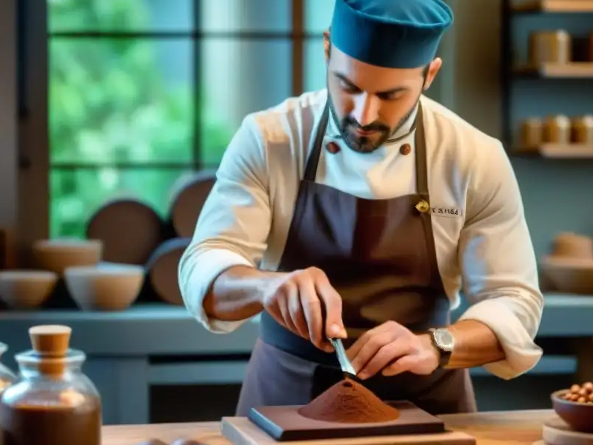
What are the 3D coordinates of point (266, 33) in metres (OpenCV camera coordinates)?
(-0.12, -0.74, 4.73)

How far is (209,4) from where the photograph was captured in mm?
4702

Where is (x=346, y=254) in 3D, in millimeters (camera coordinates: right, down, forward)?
(114, 72, 2701)

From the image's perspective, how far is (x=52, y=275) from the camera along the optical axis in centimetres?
416

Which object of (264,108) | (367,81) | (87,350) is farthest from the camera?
(264,108)

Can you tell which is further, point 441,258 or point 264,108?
point 264,108

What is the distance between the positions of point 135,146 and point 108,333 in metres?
0.99

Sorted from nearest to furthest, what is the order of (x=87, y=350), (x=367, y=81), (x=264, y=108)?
(x=367, y=81)
(x=87, y=350)
(x=264, y=108)

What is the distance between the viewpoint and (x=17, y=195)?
448 cm

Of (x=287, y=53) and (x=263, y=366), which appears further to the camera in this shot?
(x=287, y=53)

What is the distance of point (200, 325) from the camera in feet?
13.2

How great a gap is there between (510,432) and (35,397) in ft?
3.07

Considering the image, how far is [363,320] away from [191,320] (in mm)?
1427

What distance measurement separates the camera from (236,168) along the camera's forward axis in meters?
2.71

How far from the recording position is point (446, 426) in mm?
2341

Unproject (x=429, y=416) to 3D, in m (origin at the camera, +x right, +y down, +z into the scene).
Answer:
(0.24, 0.35, 2.17)

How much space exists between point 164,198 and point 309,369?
219 cm

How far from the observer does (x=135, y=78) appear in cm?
469

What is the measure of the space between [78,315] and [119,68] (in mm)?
1112

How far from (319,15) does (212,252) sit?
7.78 feet

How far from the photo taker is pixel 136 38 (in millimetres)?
4678

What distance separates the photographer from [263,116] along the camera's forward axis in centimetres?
279

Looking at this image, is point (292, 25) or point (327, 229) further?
point (292, 25)
